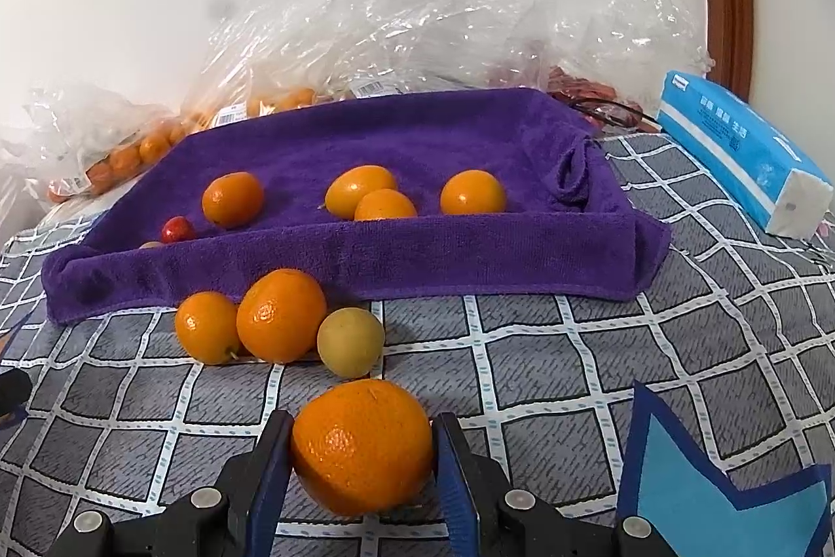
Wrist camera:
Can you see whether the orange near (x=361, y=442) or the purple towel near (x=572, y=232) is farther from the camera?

The purple towel.

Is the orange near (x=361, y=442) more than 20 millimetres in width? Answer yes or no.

Yes.

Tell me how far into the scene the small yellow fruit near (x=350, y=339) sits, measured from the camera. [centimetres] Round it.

15 centimetres.

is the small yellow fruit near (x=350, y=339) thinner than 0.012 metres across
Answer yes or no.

No.

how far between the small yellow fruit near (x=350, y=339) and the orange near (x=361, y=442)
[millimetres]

56 millimetres.

